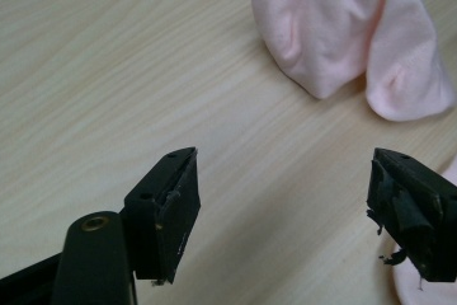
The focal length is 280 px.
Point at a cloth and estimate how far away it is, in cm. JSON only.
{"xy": [334, 38], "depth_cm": 15.8}
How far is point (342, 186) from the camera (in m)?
0.166
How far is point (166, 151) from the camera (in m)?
0.167
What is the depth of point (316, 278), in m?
0.147
